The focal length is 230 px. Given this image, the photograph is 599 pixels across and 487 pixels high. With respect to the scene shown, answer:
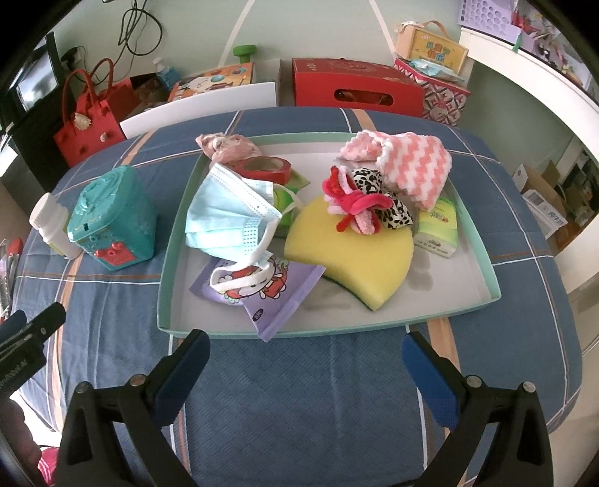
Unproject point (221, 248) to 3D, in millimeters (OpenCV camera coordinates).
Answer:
(-60, -12, 162)

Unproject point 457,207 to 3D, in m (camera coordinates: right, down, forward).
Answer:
(0.172, -0.063, 0.210)

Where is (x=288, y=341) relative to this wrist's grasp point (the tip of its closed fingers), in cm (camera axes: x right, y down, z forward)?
(-1.2, 2.2, 4.1)

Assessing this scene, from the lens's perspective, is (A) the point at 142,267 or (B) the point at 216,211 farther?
(A) the point at 142,267

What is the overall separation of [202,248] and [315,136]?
0.639 feet

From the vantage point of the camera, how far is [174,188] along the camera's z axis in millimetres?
254

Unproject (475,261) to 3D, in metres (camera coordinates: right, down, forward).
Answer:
(0.177, -0.003, 0.189)

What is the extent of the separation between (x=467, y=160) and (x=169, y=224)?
1.492ft

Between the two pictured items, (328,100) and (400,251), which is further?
(328,100)

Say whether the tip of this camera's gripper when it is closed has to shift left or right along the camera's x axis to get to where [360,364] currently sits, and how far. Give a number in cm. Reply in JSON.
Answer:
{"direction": "right", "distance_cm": 4.2}

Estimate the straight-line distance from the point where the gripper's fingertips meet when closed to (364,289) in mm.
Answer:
55

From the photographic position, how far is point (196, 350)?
0.085 metres

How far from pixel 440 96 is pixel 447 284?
625 mm

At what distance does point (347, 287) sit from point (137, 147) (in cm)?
46.9

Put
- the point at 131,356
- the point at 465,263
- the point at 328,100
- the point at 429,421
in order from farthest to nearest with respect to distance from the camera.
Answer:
the point at 328,100 → the point at 465,263 → the point at 131,356 → the point at 429,421

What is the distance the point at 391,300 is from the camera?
18.4 cm

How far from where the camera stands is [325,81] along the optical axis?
15.80 inches

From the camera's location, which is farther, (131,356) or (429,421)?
(131,356)

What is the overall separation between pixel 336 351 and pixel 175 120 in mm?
554

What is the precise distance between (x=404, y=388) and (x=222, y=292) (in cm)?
15.8

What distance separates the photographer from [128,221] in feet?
0.517

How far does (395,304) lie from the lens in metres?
0.182

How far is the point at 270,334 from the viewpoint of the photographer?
137 mm

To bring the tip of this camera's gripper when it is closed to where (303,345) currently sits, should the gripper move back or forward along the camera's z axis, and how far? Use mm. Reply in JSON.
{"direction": "forward", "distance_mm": 39}

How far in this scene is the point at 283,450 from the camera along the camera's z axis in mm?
127

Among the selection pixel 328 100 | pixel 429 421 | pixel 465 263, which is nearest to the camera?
pixel 429 421

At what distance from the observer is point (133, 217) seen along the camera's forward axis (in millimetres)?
166
